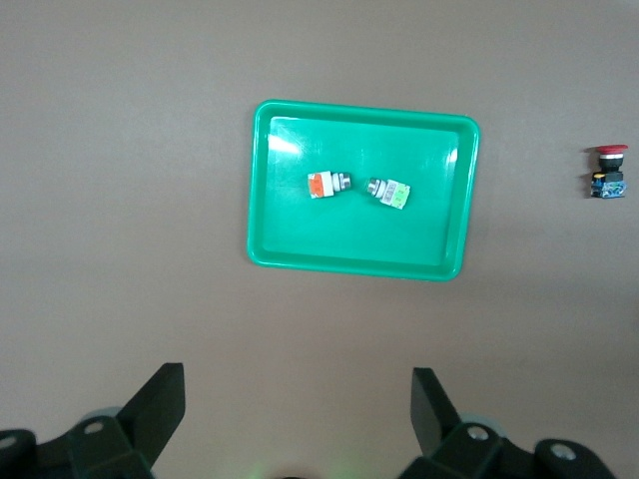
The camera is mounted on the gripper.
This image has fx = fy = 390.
- Hey, how wide's the tray near (301,240)? Use cm.
- approximately 34.1 centimeters
- what is distance of the buttons near (326,184) to the camera
Use cm.
- approximately 58.2 centimeters
- What depth would a depth sensor at the camera report for the tray near (301,240)? Use cm.
- approximately 63.0 centimeters
